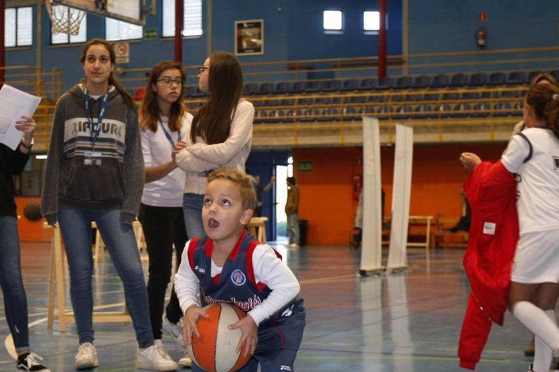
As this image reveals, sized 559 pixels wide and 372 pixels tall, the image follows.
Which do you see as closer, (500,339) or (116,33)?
(500,339)

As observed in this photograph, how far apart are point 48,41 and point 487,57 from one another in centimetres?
1289

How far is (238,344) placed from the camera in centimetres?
315

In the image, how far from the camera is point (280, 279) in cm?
325

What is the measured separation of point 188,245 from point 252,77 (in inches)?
921

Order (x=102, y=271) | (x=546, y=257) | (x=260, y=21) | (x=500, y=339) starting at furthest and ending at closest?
(x=260, y=21), (x=102, y=271), (x=500, y=339), (x=546, y=257)

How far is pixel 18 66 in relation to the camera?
25595mm

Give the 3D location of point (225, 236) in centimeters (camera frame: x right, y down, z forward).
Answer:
(-19, 17, 326)

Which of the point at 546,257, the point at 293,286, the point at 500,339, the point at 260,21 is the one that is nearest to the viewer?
the point at 293,286

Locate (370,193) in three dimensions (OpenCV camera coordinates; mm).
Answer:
(1216, 97, 12586)

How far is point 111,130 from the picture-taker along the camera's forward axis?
5.15 meters

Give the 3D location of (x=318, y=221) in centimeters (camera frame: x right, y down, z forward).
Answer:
(100, 91, 2420)

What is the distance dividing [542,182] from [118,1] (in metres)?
10.6

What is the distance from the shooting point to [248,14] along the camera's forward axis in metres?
26.4

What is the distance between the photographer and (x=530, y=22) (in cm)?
2361

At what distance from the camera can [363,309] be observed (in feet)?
27.2

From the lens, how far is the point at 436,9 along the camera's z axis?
24.5 metres

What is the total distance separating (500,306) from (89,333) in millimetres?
2257

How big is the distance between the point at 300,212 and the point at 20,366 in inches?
773

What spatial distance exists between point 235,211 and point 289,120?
1974 cm

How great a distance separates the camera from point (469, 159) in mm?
4598

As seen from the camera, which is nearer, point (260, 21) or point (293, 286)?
point (293, 286)

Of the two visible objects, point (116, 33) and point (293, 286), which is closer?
point (293, 286)
